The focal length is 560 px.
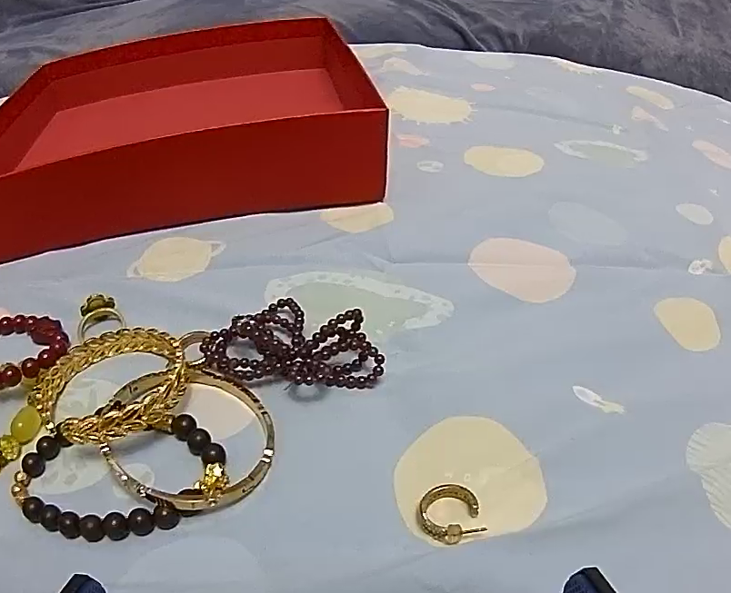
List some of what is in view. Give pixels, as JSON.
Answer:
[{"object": "empty red box", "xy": [175, 133]}, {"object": "gold chain bracelet", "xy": [116, 382]}, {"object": "gold hoop earring", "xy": [448, 514]}, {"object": "gold bangle", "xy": [203, 455]}, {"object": "black bead bracelet", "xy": [103, 496]}, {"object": "purple bead strand", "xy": [303, 355]}]

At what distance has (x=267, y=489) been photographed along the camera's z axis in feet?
0.519

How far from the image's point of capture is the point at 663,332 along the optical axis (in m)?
0.216

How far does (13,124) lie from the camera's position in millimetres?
335

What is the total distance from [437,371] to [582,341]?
0.062 metres

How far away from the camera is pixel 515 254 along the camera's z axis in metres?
0.252

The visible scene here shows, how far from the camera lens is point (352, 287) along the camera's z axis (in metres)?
0.230

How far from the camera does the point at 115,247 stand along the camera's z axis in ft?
0.839

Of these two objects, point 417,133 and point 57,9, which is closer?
point 417,133

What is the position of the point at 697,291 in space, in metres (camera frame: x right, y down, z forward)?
(0.161, -0.011, 0.241)

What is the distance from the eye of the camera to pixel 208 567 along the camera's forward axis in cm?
13.8

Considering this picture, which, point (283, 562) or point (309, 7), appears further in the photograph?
point (309, 7)

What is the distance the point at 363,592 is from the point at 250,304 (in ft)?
0.407

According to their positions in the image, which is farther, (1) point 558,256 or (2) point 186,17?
(2) point 186,17

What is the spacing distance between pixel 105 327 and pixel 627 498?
0.205 metres

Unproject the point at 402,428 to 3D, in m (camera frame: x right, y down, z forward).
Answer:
(0.012, 0.042, 0.176)

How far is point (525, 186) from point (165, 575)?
260 millimetres

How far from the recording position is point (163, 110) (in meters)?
0.392
